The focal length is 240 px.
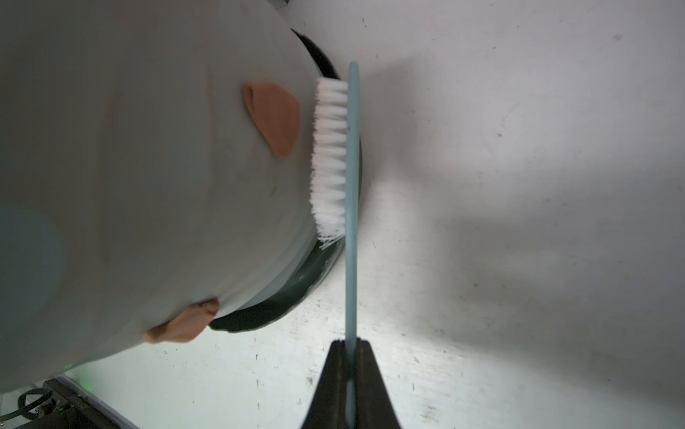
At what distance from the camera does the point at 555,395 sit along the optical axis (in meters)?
0.118

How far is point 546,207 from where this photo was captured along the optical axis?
125mm

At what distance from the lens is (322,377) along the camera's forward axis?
0.075 metres

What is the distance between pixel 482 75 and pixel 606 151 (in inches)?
2.77

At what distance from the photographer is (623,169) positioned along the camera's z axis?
0.114m

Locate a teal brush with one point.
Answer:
(351, 261)

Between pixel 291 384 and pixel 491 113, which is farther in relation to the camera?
pixel 291 384

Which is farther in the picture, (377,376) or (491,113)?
(491,113)

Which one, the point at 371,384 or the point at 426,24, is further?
the point at 426,24

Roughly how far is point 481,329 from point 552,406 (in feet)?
0.139

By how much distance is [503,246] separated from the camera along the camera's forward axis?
0.131 meters

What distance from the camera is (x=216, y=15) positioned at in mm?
77

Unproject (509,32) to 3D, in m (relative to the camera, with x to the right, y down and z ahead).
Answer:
(0.095, -0.097, 0.138)

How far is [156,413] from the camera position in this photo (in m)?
0.245

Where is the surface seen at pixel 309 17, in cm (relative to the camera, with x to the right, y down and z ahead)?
(-2.6, -14.8, 19.7)

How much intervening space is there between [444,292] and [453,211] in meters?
0.044

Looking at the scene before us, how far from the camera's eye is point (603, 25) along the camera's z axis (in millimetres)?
121

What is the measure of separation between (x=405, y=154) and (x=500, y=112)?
5.5 cm
